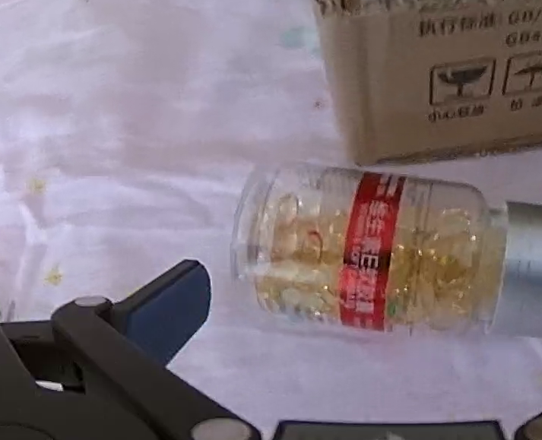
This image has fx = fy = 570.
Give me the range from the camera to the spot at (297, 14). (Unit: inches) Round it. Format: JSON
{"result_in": 10}
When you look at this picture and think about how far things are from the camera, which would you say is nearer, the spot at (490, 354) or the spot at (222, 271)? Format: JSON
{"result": "spot at (490, 354)"}
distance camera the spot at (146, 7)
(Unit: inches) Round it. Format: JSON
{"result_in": 10}
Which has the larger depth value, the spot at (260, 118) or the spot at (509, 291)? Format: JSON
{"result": "spot at (260, 118)"}
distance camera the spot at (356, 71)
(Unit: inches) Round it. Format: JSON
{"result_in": 6}
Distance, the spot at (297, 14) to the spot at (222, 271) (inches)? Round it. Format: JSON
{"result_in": 5}
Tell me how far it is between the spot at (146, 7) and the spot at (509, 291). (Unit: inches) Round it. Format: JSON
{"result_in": 9}
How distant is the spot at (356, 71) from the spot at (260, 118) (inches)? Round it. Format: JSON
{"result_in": 3}
